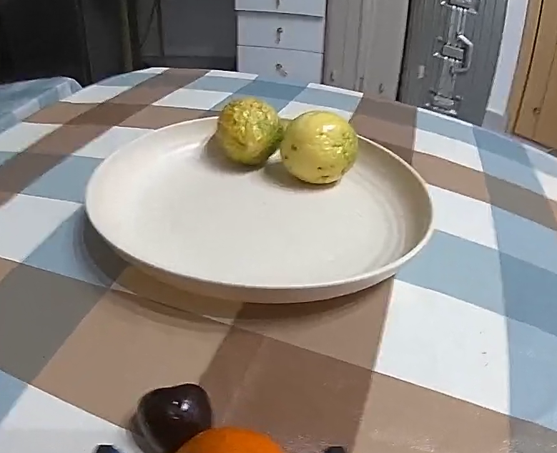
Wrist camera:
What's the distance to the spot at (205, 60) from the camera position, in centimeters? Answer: 257.2 centimeters
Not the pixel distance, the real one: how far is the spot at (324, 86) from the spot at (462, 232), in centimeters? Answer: 32.2 centimeters
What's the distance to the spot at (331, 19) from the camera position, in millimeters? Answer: 1776 millimeters
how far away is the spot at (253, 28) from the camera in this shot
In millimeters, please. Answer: 1911 millimeters
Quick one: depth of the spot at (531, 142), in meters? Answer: 2.391 meters
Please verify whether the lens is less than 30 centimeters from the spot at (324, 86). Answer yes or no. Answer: no
